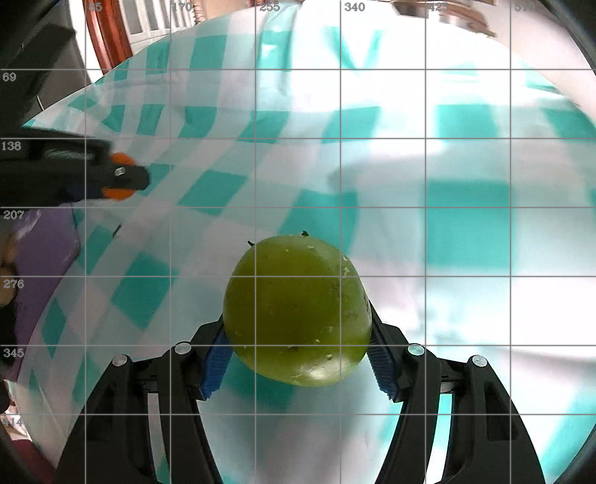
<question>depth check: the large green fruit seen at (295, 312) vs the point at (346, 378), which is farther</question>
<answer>The point at (346, 378).</answer>
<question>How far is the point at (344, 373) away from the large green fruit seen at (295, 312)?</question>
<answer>0.036 m.</answer>
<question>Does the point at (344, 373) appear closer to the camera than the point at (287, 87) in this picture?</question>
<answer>Yes.</answer>
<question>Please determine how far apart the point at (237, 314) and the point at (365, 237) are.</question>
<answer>0.111 m.</answer>
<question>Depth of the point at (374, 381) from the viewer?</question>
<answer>0.115 m.</answer>
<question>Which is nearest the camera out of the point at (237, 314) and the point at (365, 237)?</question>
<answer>The point at (237, 314).</answer>
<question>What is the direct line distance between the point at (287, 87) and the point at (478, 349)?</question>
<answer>0.314 m.</answer>
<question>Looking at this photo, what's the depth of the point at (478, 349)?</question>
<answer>0.089 m.</answer>
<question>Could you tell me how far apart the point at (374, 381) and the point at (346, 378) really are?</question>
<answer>0.018 m.</answer>
